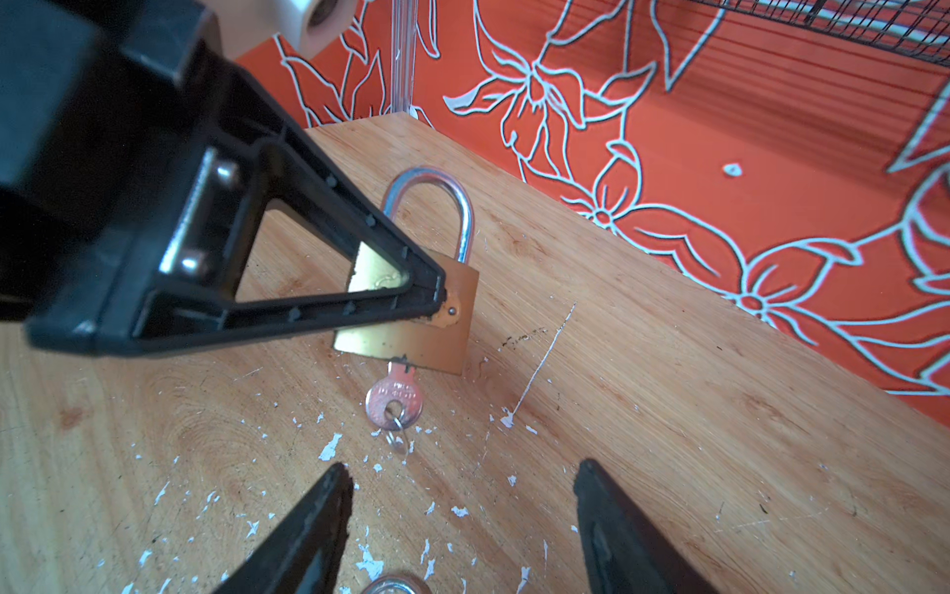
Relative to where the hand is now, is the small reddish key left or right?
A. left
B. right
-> A
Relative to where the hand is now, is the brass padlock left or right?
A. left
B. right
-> A
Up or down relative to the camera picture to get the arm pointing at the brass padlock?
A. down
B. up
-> B
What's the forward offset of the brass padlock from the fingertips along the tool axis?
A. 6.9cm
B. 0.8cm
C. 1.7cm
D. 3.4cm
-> D
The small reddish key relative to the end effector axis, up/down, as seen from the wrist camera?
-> up by 0.3cm
